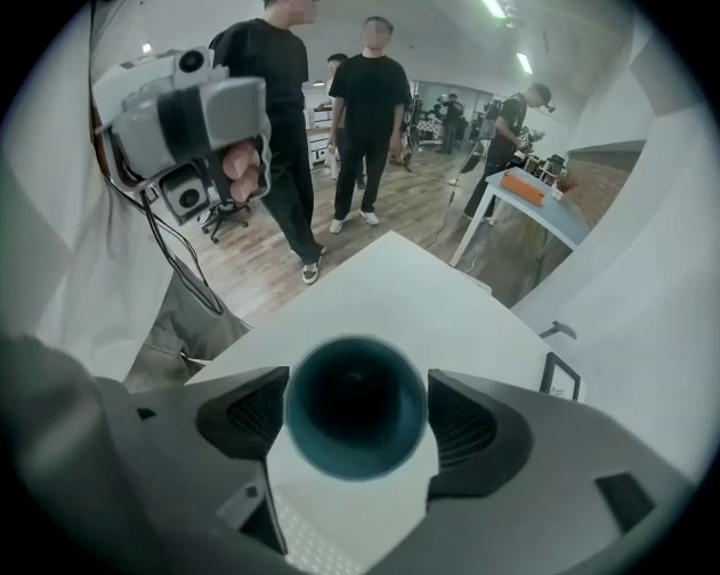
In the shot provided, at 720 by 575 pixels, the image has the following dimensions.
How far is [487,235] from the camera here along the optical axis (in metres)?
1.743

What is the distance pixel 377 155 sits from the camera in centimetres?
122.9

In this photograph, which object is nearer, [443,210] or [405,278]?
[405,278]

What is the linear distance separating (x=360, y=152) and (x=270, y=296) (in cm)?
134.7

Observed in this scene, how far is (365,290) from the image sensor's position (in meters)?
0.318

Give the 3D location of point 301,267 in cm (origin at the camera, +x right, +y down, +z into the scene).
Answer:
(-47.7, -16.4, 135.9)

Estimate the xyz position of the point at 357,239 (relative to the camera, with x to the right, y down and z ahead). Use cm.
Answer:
(-2.2, -46.1, 159.0)

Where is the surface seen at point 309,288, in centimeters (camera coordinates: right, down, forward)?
(-9.6, 0.1, 31.9)

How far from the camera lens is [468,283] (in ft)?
1.071

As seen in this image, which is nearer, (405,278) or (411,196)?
(405,278)

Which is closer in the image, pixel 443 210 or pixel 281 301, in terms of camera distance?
pixel 281 301

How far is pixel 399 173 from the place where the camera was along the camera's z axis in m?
2.550

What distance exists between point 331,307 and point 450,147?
18.618 ft

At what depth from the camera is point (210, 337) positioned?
0.281 m

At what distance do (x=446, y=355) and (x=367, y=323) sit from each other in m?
0.141

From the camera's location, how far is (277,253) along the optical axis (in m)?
1.444

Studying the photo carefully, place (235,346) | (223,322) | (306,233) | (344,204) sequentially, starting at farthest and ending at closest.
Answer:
(344,204) > (306,233) > (223,322) > (235,346)

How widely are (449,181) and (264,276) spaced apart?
3175 mm

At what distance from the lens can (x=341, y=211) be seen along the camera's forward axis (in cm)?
151.4

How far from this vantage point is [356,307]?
0.985 ft

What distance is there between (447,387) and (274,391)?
75 mm

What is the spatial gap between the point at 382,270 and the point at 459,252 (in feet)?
3.935

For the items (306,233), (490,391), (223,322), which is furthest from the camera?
(306,233)
